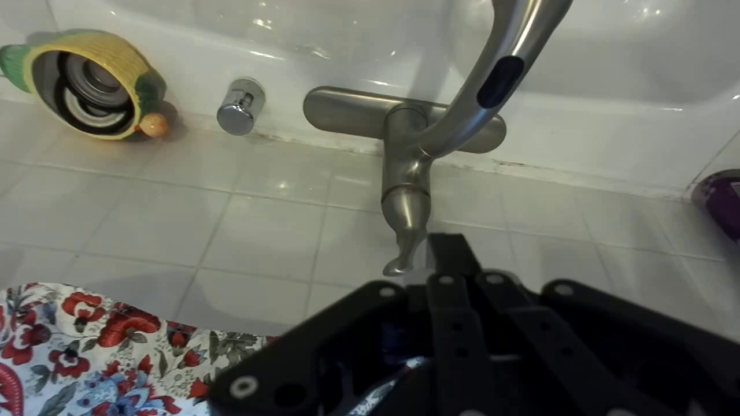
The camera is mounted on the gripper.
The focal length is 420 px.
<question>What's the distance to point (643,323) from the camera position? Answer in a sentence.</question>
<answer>From where the picture was taken, point (643,323) is about 10.5cm away.</answer>
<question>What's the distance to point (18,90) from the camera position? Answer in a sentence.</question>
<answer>From where the picture was taken, point (18,90) is about 54.2cm away.</answer>
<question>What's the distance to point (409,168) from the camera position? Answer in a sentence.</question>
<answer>From where the picture was taken, point (409,168) is about 42.8cm away.</answer>
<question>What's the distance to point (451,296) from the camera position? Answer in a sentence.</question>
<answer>From where the picture was taken, point (451,296) is about 12.0cm away.</answer>
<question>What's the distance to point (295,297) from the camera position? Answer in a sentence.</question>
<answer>From where the picture was taken, point (295,297) is about 40.8cm away.</answer>
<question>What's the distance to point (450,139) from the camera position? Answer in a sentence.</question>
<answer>From where the picture was taken, point (450,139) is about 35.3cm away.</answer>
